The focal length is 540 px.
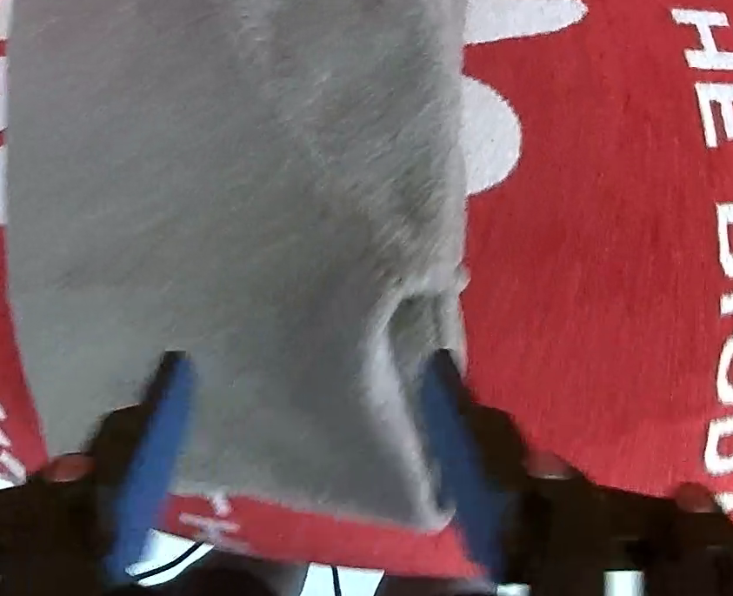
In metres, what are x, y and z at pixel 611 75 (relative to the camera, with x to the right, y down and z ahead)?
(0.117, -0.098, 0.214)

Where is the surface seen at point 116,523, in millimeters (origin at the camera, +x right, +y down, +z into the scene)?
(-38, 37, 73)

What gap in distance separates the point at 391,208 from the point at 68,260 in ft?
0.50

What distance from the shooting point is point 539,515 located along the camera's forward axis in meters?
0.08

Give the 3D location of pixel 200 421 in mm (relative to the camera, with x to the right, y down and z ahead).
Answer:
(-72, 57, 227)

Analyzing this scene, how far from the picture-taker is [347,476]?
0.20m

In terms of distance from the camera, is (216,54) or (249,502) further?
(249,502)

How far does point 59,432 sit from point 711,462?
33.3 cm

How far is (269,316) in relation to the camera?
0.668ft

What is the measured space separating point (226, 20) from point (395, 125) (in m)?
0.09

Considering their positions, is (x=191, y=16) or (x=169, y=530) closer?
(x=191, y=16)

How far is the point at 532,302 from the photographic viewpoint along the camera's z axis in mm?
229

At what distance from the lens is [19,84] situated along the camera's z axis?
0.23m

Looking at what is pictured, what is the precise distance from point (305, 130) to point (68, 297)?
13.9 cm

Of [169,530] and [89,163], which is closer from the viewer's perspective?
[89,163]

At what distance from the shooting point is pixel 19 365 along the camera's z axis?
0.32 metres

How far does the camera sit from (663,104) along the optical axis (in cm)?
21.0

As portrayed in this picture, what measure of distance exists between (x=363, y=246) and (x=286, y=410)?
73mm

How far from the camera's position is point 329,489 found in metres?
0.21

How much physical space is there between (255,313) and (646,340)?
0.17 metres

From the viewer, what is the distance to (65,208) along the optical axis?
22.0 centimetres
